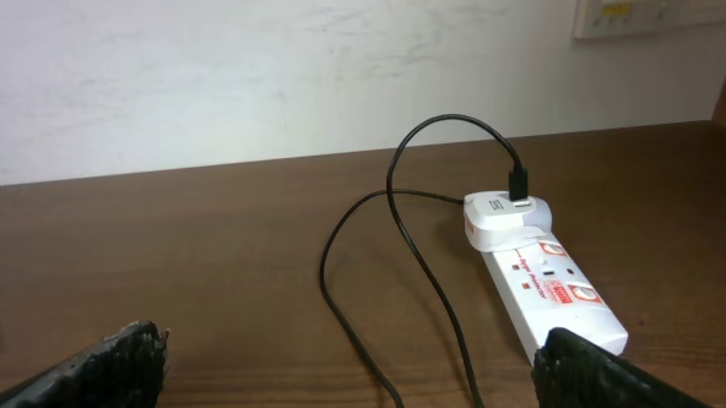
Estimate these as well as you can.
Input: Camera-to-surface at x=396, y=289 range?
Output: In camera coordinates, the surface at x=396, y=289 has a depth of 0.353 metres.
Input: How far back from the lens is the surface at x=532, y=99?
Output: In this image, the depth of the surface at x=532, y=99 is roughly 0.592 metres.
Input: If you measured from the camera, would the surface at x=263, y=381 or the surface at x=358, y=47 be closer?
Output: When the surface at x=263, y=381 and the surface at x=358, y=47 are compared by distance to the camera, the closer is the surface at x=263, y=381.
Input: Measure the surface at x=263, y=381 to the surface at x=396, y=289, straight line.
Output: From the surface at x=263, y=381 to the surface at x=396, y=289 it is 0.133 metres.
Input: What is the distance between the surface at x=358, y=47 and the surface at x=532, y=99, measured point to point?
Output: A straight line from the surface at x=358, y=47 to the surface at x=532, y=99 would be 0.270 metres long.
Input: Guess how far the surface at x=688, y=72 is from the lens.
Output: From the lens, the surface at x=688, y=72 is about 0.581 metres away.
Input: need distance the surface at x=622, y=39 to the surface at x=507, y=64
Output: Measured in 3D, the distance from the surface at x=622, y=39 to the surface at x=507, y=64 is 0.160 metres.
